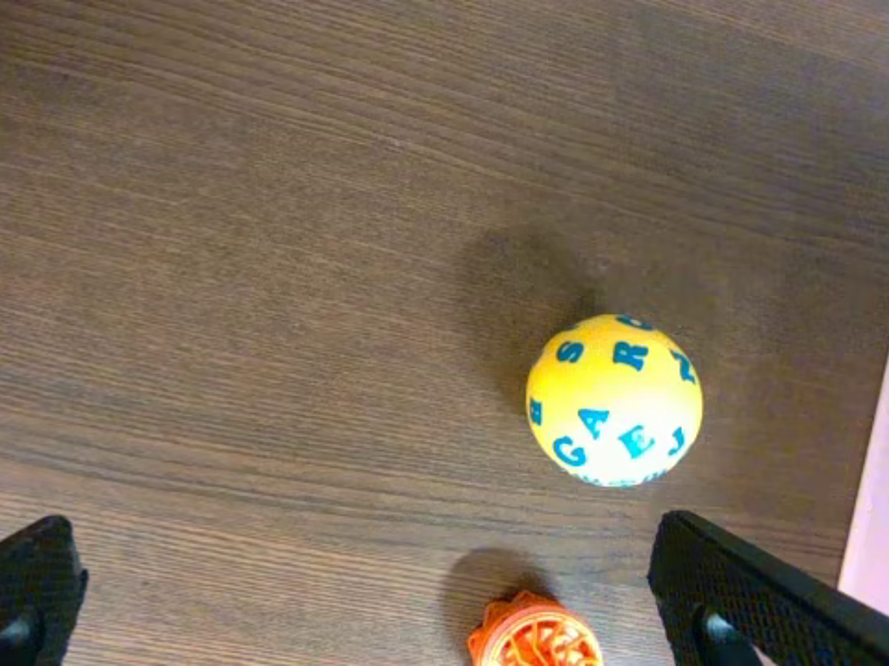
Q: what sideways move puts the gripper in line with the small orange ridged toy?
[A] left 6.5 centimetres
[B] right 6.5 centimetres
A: B
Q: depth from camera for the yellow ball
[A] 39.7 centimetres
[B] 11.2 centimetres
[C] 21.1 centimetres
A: C
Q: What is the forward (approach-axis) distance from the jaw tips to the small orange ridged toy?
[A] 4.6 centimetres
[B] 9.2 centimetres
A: B
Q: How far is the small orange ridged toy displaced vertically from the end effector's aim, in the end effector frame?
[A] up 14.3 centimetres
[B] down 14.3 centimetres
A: B
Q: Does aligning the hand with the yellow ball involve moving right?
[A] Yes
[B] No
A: A
